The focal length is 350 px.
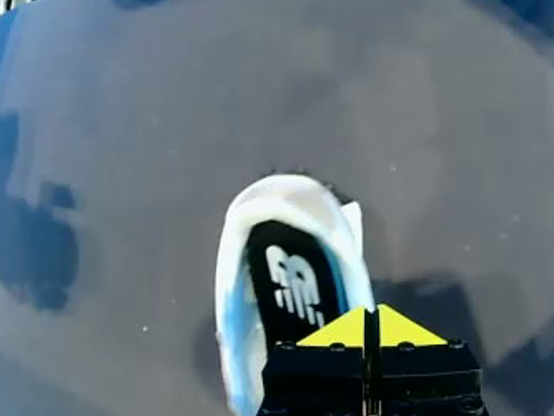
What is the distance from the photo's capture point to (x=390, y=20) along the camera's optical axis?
0.945 feet

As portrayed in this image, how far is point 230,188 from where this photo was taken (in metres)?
0.29

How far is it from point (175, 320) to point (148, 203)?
103mm

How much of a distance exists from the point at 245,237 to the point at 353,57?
195 millimetres

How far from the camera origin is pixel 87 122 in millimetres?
336

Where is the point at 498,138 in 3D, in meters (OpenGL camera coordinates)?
(0.189, 0.059, -0.256)

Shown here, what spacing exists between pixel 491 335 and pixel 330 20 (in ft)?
1.05

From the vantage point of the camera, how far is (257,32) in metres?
0.31

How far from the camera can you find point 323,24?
11.79 inches

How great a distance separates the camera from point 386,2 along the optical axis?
0.956 ft

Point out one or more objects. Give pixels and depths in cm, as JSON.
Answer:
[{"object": "desk", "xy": [544, 100], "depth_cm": 25.0}, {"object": "white shoe", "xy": [281, 263], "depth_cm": 20.8}]

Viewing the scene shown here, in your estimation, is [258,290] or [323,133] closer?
[258,290]

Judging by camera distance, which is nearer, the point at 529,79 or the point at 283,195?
the point at 283,195

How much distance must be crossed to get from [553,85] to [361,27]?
20.2cm

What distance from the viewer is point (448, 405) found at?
65 mm

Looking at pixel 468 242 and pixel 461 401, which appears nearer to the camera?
pixel 461 401

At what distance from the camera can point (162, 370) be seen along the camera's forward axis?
288mm

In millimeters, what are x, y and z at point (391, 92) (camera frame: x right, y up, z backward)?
(96, 100, -279)
